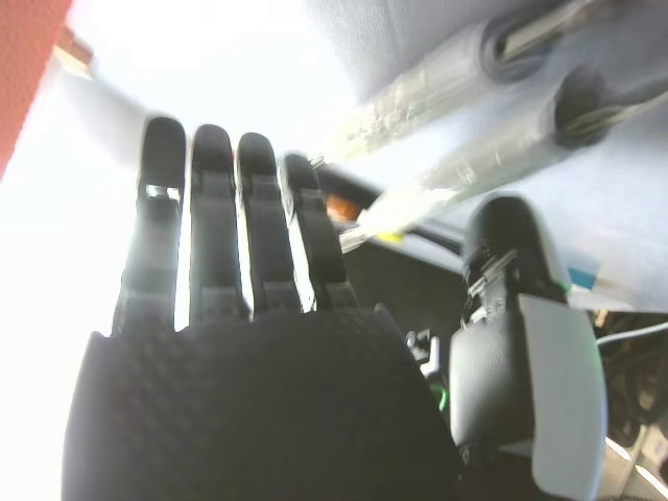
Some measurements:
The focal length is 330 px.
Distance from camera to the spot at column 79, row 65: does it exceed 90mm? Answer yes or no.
Yes
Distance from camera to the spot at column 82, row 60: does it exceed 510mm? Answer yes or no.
No
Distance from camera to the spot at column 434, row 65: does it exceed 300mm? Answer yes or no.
No
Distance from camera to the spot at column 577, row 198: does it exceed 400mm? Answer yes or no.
No
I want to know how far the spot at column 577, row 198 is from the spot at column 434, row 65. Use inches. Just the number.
4.5
